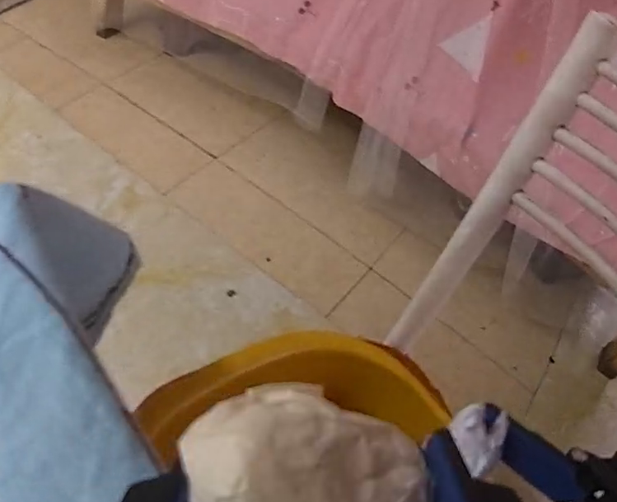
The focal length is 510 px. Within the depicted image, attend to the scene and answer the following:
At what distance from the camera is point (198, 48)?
158.8 cm

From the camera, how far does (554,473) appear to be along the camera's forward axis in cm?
16.6

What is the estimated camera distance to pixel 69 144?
50.27 inches

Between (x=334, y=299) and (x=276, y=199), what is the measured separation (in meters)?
0.315

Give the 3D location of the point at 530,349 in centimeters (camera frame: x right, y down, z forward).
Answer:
(56.3, 23.6, 118.1)

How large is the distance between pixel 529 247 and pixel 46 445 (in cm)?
113.4

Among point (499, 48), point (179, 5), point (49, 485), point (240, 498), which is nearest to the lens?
point (240, 498)

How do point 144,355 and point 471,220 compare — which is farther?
point 144,355

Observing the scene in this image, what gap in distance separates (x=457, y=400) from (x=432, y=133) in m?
0.598

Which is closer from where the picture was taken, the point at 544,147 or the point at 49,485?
the point at 49,485

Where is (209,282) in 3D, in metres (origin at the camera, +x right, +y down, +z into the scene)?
(-0.217, 0.066, 1.104)

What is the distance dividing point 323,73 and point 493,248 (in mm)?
610

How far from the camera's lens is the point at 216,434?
0.086 m

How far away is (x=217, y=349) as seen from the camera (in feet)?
3.326

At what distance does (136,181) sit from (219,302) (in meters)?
0.413

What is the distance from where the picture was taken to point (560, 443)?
1041 mm

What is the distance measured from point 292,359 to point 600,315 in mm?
1320

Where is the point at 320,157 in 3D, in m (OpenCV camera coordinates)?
(0.034, -0.266, 1.420)

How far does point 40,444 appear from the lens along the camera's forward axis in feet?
0.499

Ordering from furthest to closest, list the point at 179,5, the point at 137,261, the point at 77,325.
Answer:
1. the point at 179,5
2. the point at 137,261
3. the point at 77,325

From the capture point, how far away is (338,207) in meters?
1.315

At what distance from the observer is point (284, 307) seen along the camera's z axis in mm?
1106

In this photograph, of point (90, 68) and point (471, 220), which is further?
point (90, 68)
